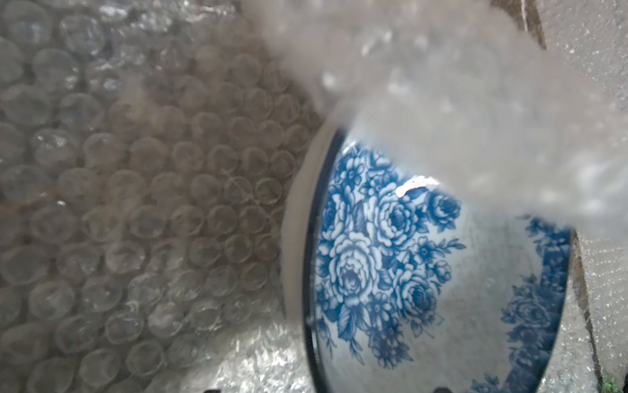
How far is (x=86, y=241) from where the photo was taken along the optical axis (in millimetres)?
98

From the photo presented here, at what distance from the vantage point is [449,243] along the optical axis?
0.148 meters

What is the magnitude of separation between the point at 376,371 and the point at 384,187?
63 millimetres

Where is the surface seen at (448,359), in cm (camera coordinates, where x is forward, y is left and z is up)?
(12.9, -5.0, -5.7)

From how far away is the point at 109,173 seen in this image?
10.0 cm

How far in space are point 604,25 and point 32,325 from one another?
1.283 ft

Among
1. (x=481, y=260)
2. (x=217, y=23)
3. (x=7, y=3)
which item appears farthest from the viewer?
(x=481, y=260)

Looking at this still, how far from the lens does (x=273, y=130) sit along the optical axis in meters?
0.127

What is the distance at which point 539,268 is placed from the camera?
5.20 inches

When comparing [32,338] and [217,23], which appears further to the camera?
[217,23]

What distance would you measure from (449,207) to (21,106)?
0.144 m

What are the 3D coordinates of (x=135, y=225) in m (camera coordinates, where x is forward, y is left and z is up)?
(0.104, 0.051, -0.008)

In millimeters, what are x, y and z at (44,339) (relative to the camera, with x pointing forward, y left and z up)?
(93, 69, -35)

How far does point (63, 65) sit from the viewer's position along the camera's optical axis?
0.095 meters

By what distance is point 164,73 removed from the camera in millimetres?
108

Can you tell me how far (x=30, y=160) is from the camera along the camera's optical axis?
0.091 m

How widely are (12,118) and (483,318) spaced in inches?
6.30

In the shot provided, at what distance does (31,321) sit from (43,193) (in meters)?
0.031

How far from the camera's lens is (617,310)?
0.311m

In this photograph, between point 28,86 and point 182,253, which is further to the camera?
point 182,253

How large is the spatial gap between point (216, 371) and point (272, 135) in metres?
0.077

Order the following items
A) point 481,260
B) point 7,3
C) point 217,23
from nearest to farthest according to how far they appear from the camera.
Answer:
1. point 7,3
2. point 217,23
3. point 481,260

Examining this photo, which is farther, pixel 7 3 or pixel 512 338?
pixel 512 338
